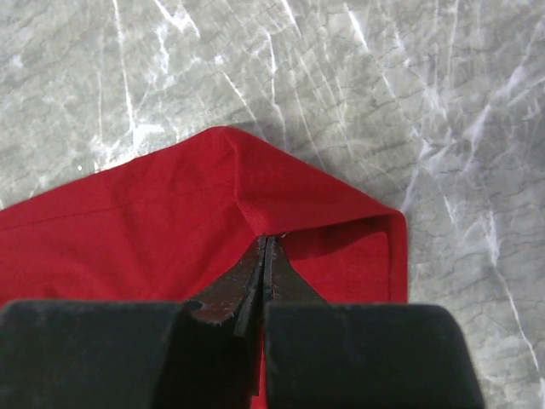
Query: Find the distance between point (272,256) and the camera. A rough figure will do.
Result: 5 inches.
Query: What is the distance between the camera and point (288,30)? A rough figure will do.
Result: 7 inches.
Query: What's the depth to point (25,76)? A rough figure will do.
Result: 9 inches.
